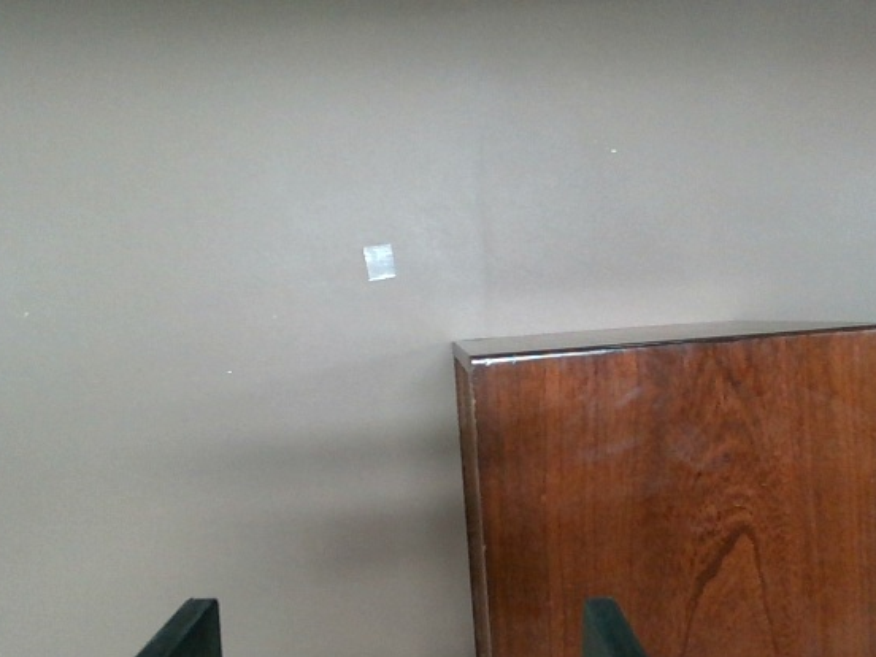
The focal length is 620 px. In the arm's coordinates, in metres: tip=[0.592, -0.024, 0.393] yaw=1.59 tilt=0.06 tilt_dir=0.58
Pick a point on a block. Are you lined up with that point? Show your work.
Block: pixel (699, 475)
Spot straight below the gripper: (417, 396)
Offset right in the picture ~ 0.170 m
Offset up in the picture ~ -0.020 m
Picture right, in the arm's axes = (cos(yaw), sin(yaw)) = (cos(1.59), sin(1.59)) = (-0.019, 1.000)
Picture up, in the arm's axes = (-sin(yaw), cos(yaw)) = (-1.000, -0.019)
Move = offset right * picture right + offset up * picture up = 0.170 * (-0.019, 1.000) + (-0.020) * (-1.000, -0.019) = (0.017, 0.170) m
Goal = tip + move = (0.592, -0.024) + (0.017, 0.170) = (0.609, 0.146) m
Length of the move = sqrt(0.017**2 + 0.170**2) = 0.171 m
Lined up (within 0.02 m)? 0.171 >= 0.02, so no
